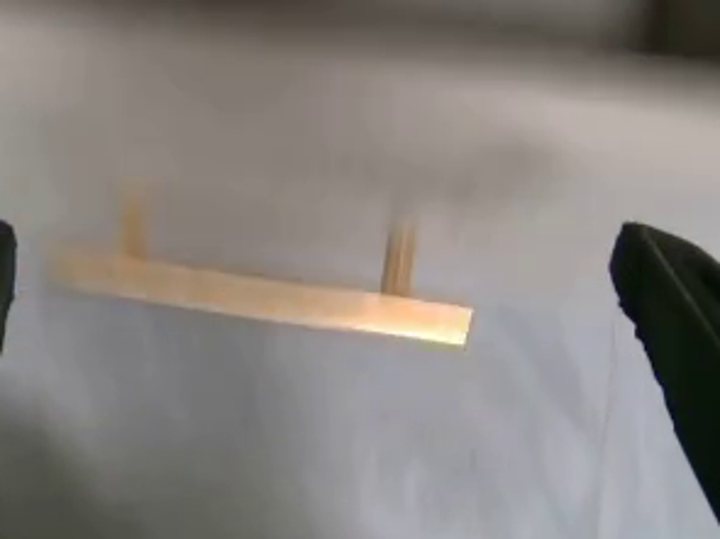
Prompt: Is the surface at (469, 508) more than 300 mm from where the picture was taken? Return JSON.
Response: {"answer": true}

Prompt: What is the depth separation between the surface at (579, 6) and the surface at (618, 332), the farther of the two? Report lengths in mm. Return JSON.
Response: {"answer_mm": 344}

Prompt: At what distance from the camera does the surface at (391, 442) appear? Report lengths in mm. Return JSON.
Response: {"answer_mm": 667}

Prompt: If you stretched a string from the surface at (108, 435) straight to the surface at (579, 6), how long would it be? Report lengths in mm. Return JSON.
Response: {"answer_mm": 492}

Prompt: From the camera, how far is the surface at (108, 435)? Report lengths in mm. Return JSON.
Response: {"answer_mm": 647}

